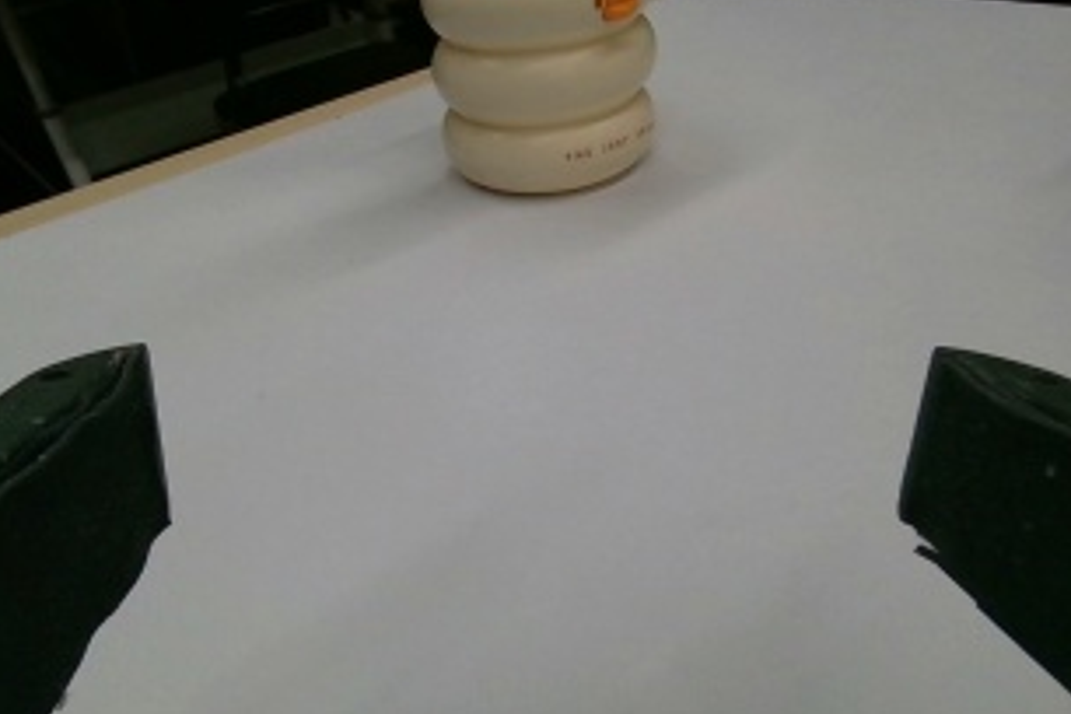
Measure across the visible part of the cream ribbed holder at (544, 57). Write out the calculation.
True size ~ 9.6 cm
Edges: (432, 71), (649, 71)
Apparent size = 649 - 432 = 217 px
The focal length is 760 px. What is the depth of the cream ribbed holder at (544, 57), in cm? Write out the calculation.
Depth = focal length * true size / apparent size = 760 * 9.6 / 217 = 33.6 cm
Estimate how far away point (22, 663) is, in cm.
6.6
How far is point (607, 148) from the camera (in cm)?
33.6
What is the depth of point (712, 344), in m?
0.254
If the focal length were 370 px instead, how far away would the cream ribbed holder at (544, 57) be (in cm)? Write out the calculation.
Depth = focal length * true size / apparent size = 370 * 9.6 / 217 = 16.4 cm
